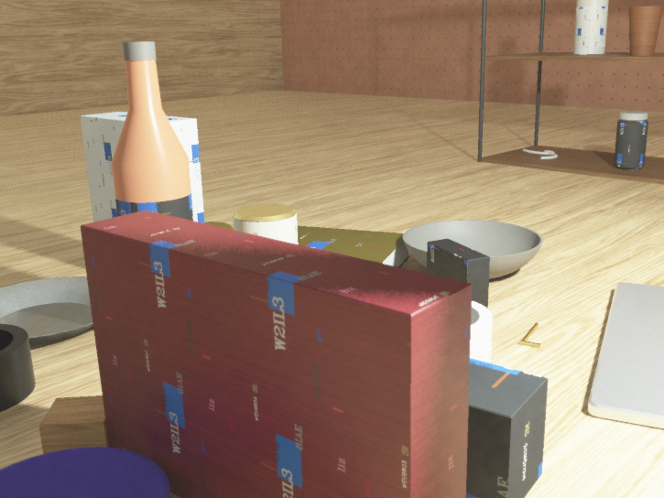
Operator: Is the camera more than 300 mm away from the box at pixel (280, 373)? Answer in JSON.
Robot: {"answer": true}
Operator: Could you tell me how far apart the plate at pixel (40, 308) and the box at pixel (280, 373) really are? Measure in millimetres. Answer in JSON.
Robot: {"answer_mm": 551}
Operator: Camera distance of the bowl at pixel (480, 241)? Measure in millimetres. Answer in JSON.
Robot: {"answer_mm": 1007}
Operator: Give me the range from the camera to the block at pixel (74, 424). Measure in millimetres. Answer in JSON.
Robot: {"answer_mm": 538}
Operator: How far off is the block at pixel (74, 424) from the point at (38, 268)? Measure in millimetres. Answer in JSON.
Robot: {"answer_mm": 528}
Operator: Please compare the point at (38, 268) and the plate at pixel (40, 308) and say which is nearer to the camera. Answer in JSON.
Robot: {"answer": "plate at pixel (40, 308)"}
